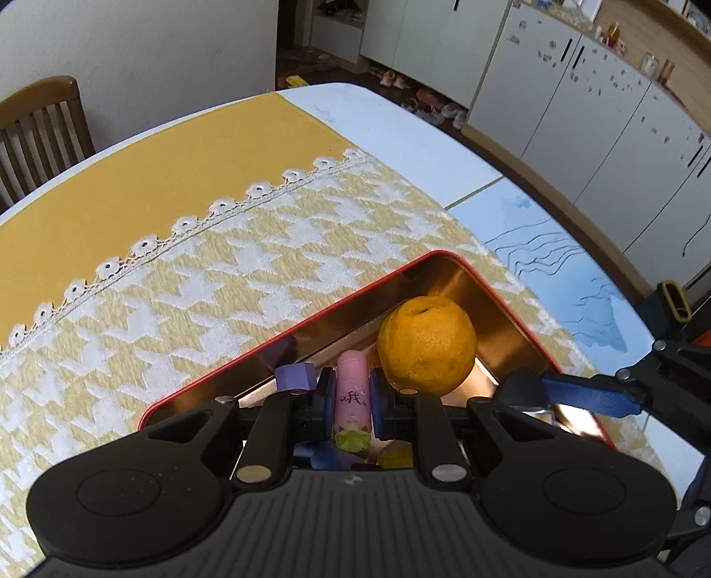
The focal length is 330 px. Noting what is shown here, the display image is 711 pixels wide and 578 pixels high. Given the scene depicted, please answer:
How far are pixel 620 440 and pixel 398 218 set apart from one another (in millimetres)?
273

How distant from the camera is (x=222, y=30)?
0.731 meters

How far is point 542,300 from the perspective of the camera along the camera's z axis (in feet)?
0.837

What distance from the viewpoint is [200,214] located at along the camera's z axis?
0.797 ft

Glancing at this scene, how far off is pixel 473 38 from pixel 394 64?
67.0 cm

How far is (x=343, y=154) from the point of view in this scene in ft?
1.013

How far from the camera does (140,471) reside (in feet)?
0.173

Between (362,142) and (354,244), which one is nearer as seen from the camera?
(354,244)

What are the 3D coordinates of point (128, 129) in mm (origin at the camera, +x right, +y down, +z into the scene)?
(-704, -525, 773)

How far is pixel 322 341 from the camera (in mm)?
177

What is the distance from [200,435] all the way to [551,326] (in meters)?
0.260

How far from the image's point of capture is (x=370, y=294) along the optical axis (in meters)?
0.165

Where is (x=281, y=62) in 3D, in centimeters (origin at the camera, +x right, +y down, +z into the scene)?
(-54.3, -181.0, 206.4)

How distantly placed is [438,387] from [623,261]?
1.951 m

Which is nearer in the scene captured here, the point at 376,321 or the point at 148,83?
the point at 376,321

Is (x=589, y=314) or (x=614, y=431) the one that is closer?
(x=614, y=431)

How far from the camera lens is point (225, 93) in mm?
937

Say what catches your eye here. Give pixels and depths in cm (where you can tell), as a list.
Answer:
- orange (426, 347): 15.2 cm
- red-rimmed tin (284, 331)
- pink tube (351, 391): 13.3 cm
